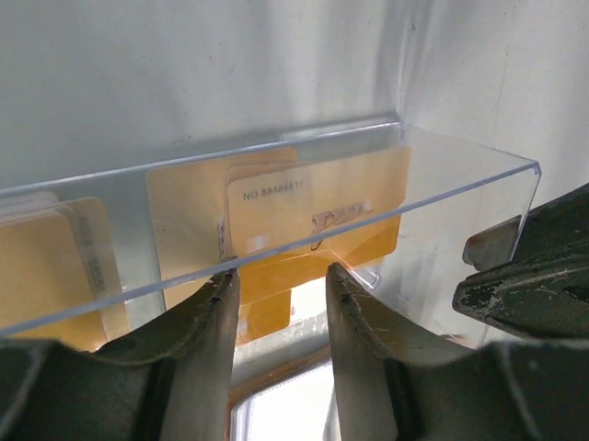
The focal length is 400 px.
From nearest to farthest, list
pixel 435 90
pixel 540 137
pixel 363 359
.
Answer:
pixel 363 359 < pixel 435 90 < pixel 540 137

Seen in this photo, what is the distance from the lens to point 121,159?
0.119 metres

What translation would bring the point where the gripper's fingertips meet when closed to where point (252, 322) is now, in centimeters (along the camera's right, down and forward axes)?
(-1.4, 2.5, 2.3)

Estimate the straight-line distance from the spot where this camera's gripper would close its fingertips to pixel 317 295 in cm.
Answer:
5.2

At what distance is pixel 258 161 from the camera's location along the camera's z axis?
143 millimetres

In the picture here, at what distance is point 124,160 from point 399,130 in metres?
0.117

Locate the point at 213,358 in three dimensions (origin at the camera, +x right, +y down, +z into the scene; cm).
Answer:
(-1.8, 3.1, 8.8)

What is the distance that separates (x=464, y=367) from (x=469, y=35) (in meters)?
0.178

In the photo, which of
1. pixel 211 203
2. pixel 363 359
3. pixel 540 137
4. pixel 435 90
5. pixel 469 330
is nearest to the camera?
pixel 363 359

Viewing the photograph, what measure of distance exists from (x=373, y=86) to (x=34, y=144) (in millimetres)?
120

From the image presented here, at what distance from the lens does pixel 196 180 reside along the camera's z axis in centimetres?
13.3

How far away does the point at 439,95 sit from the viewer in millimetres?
183

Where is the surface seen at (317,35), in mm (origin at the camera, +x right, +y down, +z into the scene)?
(8, -64, 136)

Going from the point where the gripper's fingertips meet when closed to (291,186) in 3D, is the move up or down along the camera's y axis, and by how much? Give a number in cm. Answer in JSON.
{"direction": "up", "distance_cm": 3.2}

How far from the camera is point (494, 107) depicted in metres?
0.210

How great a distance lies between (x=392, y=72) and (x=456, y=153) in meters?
0.069

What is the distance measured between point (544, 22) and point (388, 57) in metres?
0.106

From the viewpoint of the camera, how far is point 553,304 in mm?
124

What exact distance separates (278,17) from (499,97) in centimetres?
14.0

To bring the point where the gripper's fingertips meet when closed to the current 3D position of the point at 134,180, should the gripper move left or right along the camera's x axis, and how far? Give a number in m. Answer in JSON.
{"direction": "left", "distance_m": 0.046}

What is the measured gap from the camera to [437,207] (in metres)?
0.221

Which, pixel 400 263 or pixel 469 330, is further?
pixel 469 330

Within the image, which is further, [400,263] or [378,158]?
[400,263]

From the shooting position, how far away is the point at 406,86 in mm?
169

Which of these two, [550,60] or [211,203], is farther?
[550,60]

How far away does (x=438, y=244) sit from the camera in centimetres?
23.9

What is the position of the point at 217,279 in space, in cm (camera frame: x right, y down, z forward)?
(-2.4, 1.8, 12.2)
